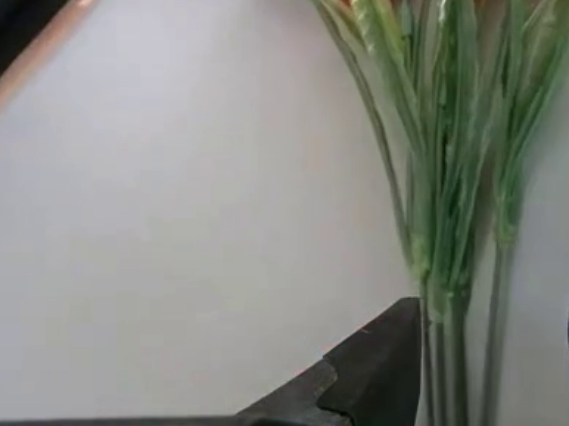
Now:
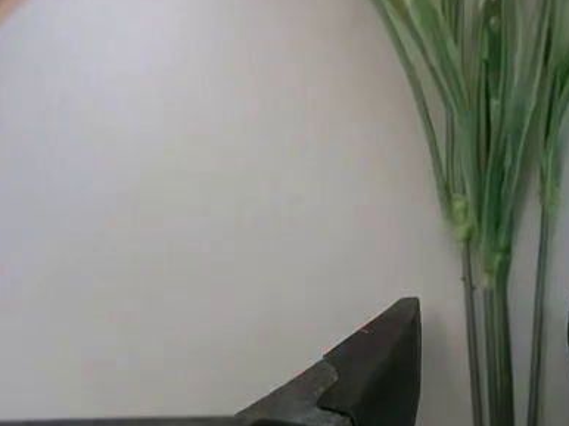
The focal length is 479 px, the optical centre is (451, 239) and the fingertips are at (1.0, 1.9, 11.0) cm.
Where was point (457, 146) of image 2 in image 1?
[417, 186]
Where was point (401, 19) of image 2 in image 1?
[368, 67]
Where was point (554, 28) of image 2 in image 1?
[510, 73]
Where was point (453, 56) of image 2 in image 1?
[412, 104]
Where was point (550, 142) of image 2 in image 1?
[504, 182]
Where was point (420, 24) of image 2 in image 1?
[382, 76]
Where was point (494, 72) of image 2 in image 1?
[449, 118]
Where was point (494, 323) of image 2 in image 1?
[450, 349]
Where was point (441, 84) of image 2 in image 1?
[401, 127]
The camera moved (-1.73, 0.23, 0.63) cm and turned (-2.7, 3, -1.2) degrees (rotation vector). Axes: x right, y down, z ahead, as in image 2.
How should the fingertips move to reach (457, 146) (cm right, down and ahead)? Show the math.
Same point in image 1: (417, 186)
Lens distortion: small
Corrected for the turn = (417, 186) rotated by (2.7, -3, 1.2) degrees = (393, 162)
Shift in x = 393 − 457 = -64 px
Pixels from centre = 393 − 451 = -58 px
Depth = (focal length × move right − pixels from centre × move ahead) ÷ shift = (479 × (-1.73) − (-58) × 0.63) ÷ (-64) = (-828.67 − (-36.54)) ÷ (-64) = -792.13 ÷ (-64) = 12.4 cm
Right of the camera = (x − centre x) × depth ÷ focal length = (457 − 451) × 12.4 ÷ 479 = 0.2 cm
Down from the camera = (y − centre y) × depth ÷ focal length = (146 − 239) × 12.4 ÷ 479 = -2.4 cm
Offset = (right, down, depth) − fingertips = (0.2, -2.4, 12.4) − (1.0, 1.9, 11.0) = (-0.8, -4.3, 1.4) cm
Between the fingers? no
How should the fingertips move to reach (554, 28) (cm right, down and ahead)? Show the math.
Same point in image 1: (510, 73)
Lens distortion: small
Corrected for the turn = (510, 73) rotated by (2.7, -3, 1.2) degrees = (489, 49)
Shift in x = 489 − 554 = -65 px
Pixels from centre = 489 − 451 = 38 px
Depth = (focal length × move right − pixels from centre × move ahead) ÷ shift = (479 × (-1.73) − 38 × 0.63) ÷ (-65) = (-828.67 − 23.94) ÷ (-65) = -852.61 ÷ (-65) = 13.1 cm
Right of the camera = (x − centre x) × depth ÷ focal length = (554 − 451) × 13.1 ÷ 479 = 2.8 cm
Down from the camera = (y − centre y) × depth ÷ focal length = (28 − 239) × 13.1 ÷ 479 = -5.8 cm
Offset = (right, down, depth) − fingertips = (2.8, -5.8, 13.1) − (1.0, 1.9, 11.0) = (1.8, -7.7, 2.1) cm
Between the fingers? no
